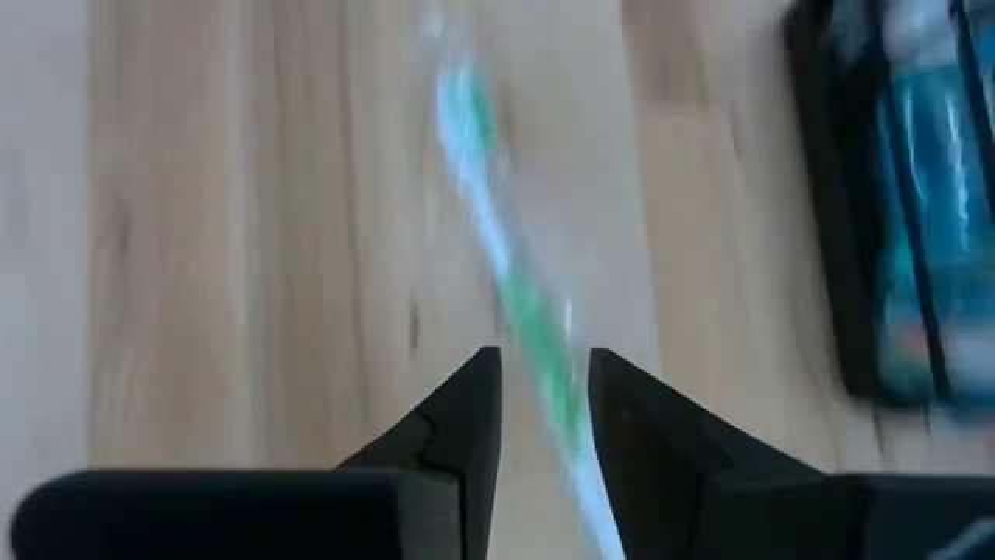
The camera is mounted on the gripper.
What's the distance to the toothbrush from the camera position? [inches]
Answer:
6.5 in.
Is the toothbrush further left than the gripper is? (Y/N)
Answer:
Y.
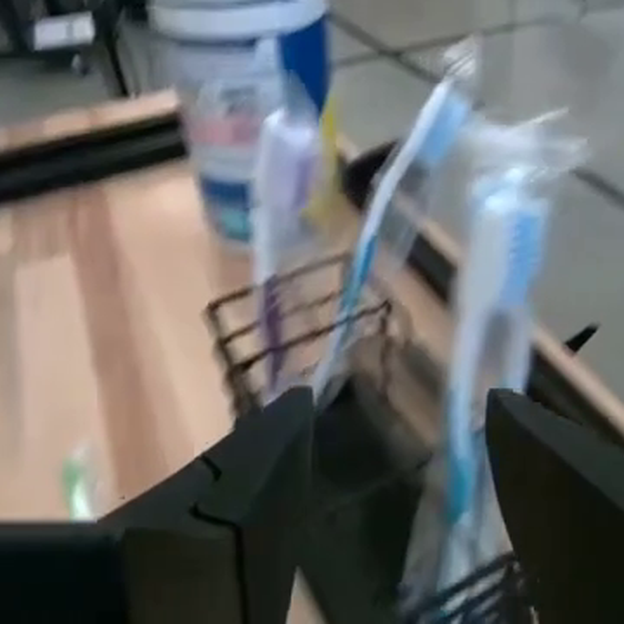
What's the distance to the toothbrush @ (x=444, y=113) from the camera position? [inches]
Answer:
8.3 in.
Is the toothbrush @ (x=444, y=113) further left than the gripper is? (Y/N)
Answer:
N.
